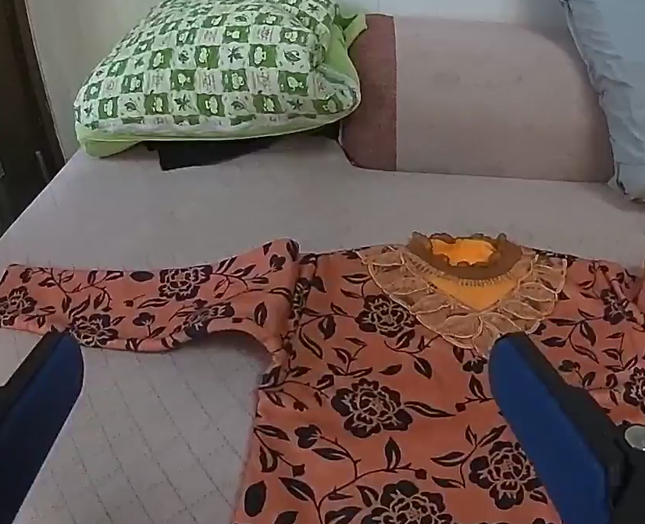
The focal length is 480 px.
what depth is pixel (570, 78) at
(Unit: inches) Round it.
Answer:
31 in
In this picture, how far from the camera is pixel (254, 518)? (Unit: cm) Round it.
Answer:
37 cm
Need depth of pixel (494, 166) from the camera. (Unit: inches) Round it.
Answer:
33 in
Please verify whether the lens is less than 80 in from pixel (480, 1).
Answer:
Yes
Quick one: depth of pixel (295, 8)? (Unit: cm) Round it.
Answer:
77 cm
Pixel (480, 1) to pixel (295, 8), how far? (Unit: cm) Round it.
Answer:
47 cm
